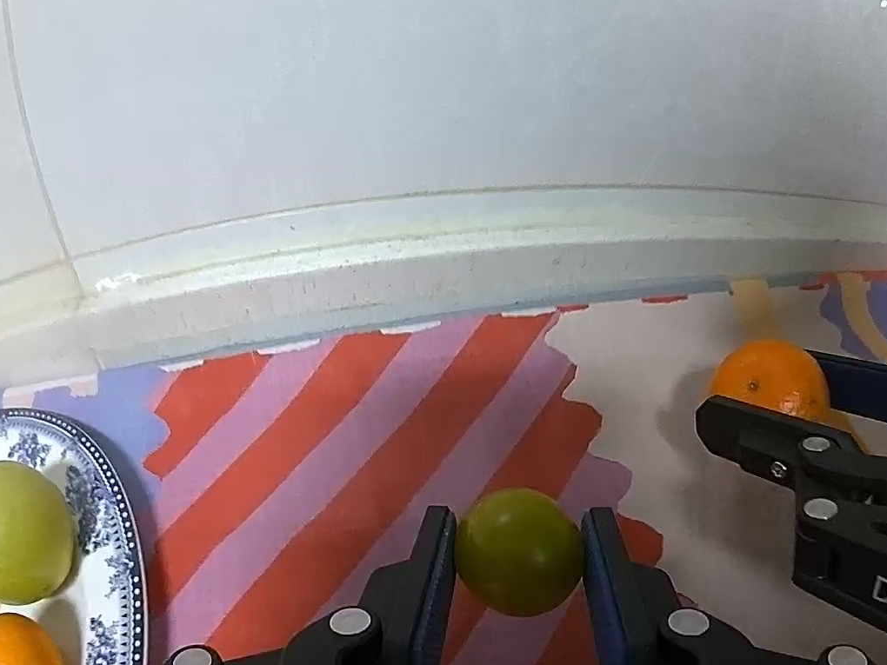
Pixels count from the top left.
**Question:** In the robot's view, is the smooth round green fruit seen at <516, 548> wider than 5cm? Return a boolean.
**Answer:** False

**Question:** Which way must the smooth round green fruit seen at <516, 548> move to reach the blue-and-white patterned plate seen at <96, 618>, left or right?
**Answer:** left

